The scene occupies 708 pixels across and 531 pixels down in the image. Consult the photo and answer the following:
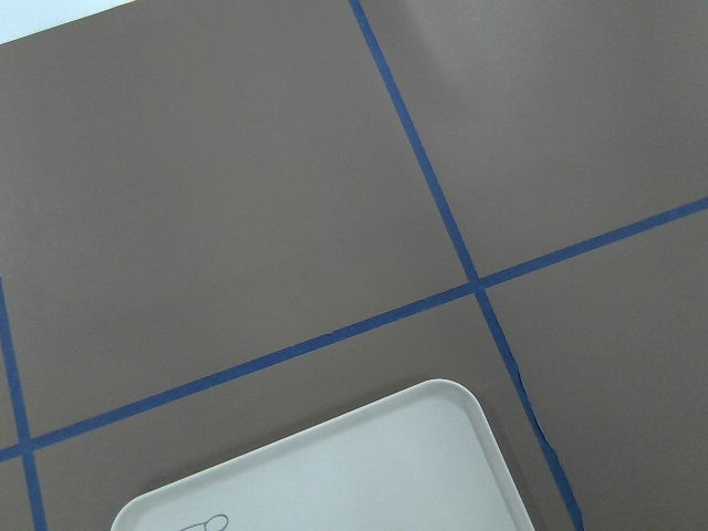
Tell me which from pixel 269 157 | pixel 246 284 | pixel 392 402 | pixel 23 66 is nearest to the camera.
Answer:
pixel 392 402

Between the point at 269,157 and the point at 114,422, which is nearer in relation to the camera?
the point at 114,422

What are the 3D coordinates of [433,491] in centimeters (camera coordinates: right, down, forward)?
(6.2, 17.6, 40.5)

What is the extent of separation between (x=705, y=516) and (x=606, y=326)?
159 mm

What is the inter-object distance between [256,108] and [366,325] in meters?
0.236

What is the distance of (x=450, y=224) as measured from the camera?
46.2 cm

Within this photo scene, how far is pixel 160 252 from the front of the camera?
46.4 cm

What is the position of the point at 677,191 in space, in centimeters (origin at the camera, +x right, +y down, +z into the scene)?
(29.1, -6.9, 46.2)

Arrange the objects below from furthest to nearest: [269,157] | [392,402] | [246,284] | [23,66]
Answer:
[23,66], [269,157], [246,284], [392,402]

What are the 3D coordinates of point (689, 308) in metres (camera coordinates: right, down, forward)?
(0.284, 0.034, 0.435)

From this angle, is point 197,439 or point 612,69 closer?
point 197,439

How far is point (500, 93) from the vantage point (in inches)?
19.40

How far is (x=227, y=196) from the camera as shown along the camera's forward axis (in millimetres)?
476

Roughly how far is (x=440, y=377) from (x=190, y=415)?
0.688 feet

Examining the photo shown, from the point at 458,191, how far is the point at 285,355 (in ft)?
0.697

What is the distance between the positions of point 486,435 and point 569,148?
269mm

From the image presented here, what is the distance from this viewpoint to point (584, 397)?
0.420 meters

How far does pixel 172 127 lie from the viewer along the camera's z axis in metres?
0.496

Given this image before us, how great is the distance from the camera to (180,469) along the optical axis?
1.365ft

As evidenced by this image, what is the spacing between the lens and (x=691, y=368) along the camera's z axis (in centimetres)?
42.3

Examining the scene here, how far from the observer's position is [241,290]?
45.3cm

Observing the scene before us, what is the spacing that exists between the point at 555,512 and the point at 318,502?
185 mm

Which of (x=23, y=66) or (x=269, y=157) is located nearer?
(x=269, y=157)
